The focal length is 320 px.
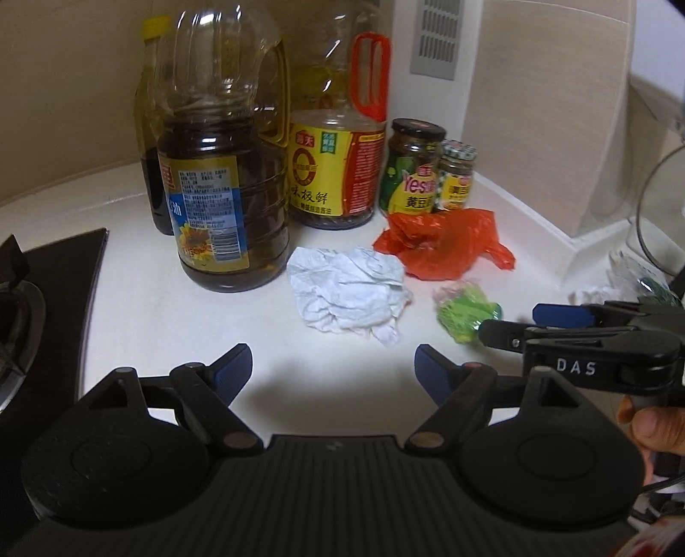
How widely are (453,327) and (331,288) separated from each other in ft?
0.34

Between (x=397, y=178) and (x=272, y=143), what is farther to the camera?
(x=397, y=178)

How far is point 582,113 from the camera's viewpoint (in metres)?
0.24

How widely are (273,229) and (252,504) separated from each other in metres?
0.23

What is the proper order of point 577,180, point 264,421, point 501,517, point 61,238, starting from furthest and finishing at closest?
point 61,238 > point 577,180 > point 264,421 > point 501,517

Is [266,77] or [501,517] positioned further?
[266,77]

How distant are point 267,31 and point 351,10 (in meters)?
0.11

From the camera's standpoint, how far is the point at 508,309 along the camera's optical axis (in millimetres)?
285

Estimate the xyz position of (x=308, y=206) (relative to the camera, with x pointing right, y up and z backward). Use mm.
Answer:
(-29, 71, -347)

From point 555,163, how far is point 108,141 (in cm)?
59.2

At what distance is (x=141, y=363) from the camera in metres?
0.21

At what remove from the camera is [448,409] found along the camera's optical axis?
72 mm

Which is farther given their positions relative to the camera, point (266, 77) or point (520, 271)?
point (520, 271)

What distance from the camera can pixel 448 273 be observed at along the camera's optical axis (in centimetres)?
29.8

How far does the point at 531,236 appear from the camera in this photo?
0.34 metres

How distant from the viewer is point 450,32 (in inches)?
12.29

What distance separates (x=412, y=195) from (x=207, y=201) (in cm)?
23.4

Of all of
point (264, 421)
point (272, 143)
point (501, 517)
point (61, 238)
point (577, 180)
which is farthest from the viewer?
point (61, 238)

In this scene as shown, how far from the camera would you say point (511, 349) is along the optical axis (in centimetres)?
17.7

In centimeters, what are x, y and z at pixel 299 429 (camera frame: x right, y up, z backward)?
(-2.3, -10.2, -18.7)

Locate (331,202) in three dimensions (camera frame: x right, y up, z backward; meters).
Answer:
(-0.003, 0.074, -0.338)

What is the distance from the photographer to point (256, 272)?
0.889 ft

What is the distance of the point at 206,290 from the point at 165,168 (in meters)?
0.12
